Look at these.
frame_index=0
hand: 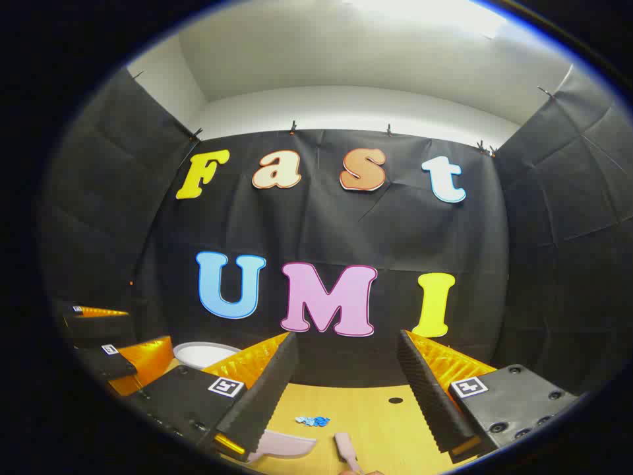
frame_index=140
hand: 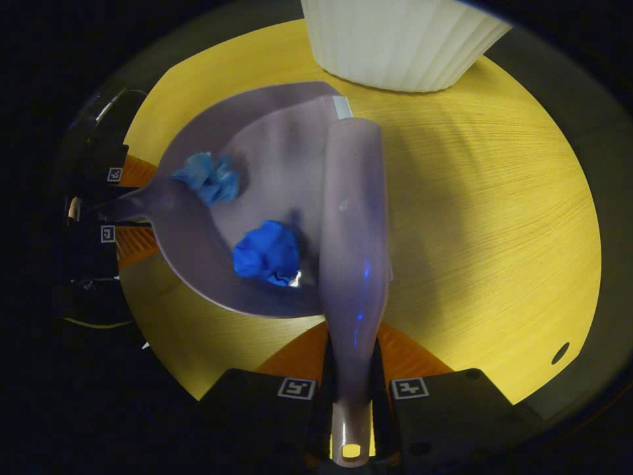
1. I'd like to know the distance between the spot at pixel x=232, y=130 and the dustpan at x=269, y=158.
0.050 m.
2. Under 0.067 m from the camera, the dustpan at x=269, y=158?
No.
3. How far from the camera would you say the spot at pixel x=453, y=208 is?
0.136 m.
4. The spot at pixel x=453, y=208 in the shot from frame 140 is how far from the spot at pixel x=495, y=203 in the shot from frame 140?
0.046 m.
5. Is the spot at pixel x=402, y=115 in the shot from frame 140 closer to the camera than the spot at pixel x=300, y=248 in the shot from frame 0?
Yes.
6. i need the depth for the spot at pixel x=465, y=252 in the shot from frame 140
0.135 m.
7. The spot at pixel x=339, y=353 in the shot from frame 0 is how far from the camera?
0.621 m.
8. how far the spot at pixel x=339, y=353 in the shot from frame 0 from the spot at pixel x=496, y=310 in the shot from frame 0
0.643 m.
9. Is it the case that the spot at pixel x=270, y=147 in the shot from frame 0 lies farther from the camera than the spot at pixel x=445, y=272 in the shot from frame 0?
Yes.
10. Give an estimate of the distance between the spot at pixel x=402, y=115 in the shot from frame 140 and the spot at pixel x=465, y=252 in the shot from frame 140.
0.139 m.
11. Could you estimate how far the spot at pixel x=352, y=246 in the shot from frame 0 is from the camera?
0.714 m.
